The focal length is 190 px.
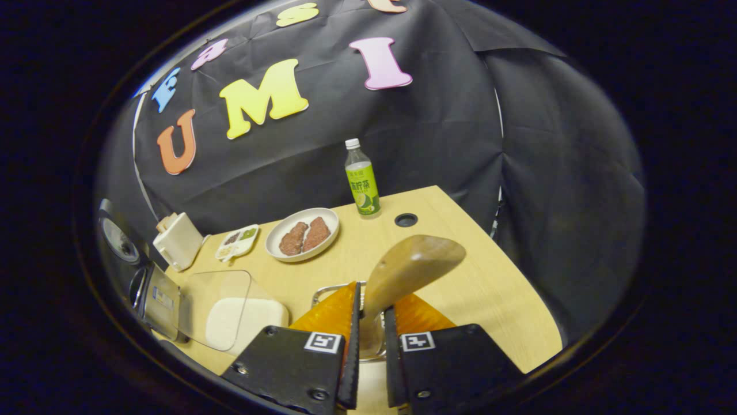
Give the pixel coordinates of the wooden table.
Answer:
(460, 288)

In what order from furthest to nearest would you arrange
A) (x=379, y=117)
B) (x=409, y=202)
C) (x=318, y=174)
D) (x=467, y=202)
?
(x=467, y=202) → (x=318, y=174) → (x=379, y=117) → (x=409, y=202)

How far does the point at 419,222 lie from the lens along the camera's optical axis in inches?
15.45

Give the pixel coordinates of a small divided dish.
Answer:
[237,242]

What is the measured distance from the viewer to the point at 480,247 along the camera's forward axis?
278 mm

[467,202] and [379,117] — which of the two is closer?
[379,117]

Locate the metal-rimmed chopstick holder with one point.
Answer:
(334, 288)

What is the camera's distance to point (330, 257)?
0.36 m

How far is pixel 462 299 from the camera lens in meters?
0.21

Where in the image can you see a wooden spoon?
[414,265]

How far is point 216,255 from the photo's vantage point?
1.354 ft

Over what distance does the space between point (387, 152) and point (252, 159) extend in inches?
19.50

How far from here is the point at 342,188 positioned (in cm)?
66.5

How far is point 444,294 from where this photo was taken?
0.730 feet

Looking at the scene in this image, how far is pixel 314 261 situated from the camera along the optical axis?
0.36 meters

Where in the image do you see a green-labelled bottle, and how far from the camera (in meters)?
(361, 181), 0.399 meters

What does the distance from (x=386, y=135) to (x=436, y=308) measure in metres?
0.58

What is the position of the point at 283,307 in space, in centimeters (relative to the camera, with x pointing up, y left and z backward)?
(-17.6, 13.7, -23.8)

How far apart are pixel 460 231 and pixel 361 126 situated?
47.7 cm

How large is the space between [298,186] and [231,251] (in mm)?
351

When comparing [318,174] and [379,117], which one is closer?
[379,117]

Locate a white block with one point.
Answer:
(178, 239)

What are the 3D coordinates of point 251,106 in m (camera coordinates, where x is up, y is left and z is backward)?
(0.425, 0.421, -0.466)
